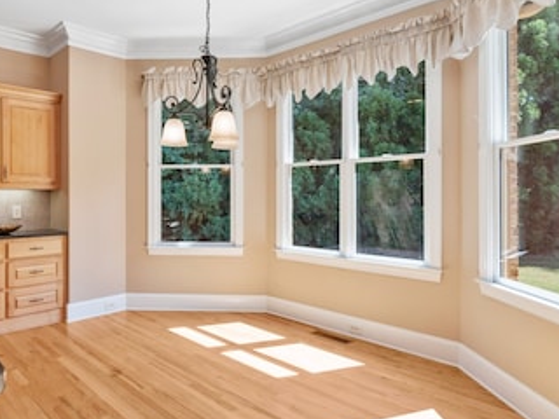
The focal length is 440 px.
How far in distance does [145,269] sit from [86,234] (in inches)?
28.9

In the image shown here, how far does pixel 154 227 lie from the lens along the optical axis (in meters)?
4.52

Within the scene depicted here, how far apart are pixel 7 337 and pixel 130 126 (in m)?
2.34

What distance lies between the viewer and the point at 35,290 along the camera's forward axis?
3817 millimetres

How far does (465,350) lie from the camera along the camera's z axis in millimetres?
3373

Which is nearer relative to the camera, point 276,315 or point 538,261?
point 538,261

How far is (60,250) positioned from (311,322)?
8.21 feet

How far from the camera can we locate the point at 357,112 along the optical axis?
4.01 metres

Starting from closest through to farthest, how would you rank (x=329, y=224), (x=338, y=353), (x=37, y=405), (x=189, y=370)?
(x=37, y=405) → (x=189, y=370) → (x=338, y=353) → (x=329, y=224)

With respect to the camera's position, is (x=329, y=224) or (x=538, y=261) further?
(x=329, y=224)

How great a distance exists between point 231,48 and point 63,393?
352 cm

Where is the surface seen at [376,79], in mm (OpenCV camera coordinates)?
(784, -1121, 3904)

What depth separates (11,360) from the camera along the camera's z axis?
3034mm

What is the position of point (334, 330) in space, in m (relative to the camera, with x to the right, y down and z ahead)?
(0.44, 1.08, 4.11)

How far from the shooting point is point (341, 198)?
4.09m

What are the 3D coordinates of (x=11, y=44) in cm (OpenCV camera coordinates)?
(-267, -164, 394)

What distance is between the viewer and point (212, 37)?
4.42 meters

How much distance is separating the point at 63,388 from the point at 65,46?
10.3 feet

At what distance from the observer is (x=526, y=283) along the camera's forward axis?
288cm

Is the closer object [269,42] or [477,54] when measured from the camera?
[477,54]

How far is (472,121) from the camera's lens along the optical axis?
3.23 m

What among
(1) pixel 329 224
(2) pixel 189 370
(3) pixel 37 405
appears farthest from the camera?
(1) pixel 329 224

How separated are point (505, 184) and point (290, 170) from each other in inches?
77.2
